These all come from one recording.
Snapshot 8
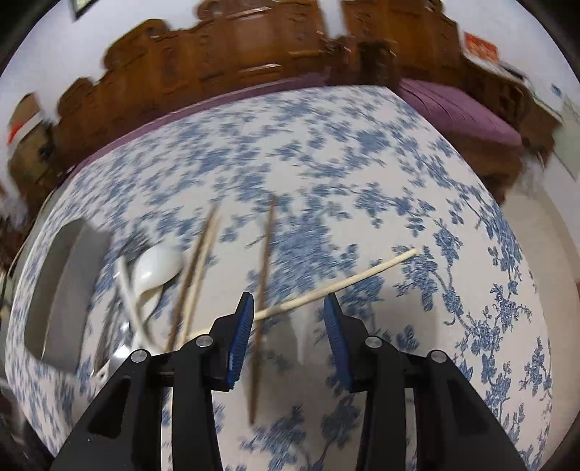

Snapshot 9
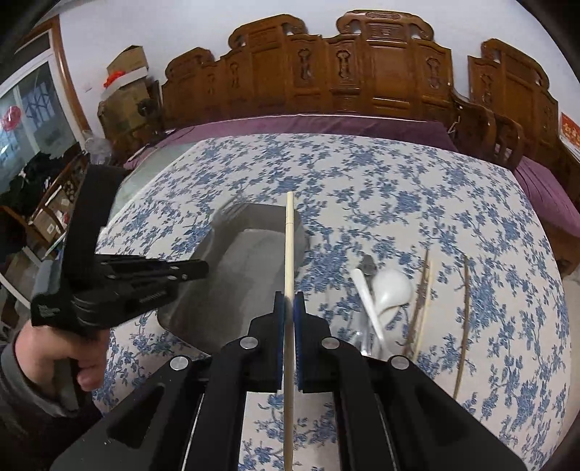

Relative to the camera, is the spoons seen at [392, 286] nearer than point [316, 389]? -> no
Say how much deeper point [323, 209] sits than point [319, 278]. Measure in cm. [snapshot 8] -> approximately 3.9 cm
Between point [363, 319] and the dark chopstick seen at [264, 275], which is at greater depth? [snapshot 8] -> the dark chopstick seen at [264, 275]
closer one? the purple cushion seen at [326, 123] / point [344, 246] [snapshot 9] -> point [344, 246]
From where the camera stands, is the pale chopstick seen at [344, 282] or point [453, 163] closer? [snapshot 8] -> the pale chopstick seen at [344, 282]
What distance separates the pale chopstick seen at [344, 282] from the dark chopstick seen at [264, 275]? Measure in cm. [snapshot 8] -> approximately 6.4 cm
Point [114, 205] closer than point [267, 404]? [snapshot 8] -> no
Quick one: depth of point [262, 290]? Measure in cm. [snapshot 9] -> approximately 28.0 cm
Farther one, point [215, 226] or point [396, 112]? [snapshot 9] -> point [396, 112]
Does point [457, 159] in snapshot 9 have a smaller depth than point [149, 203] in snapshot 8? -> no
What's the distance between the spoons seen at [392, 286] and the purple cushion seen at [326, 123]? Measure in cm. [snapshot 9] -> approximately 94.2 cm
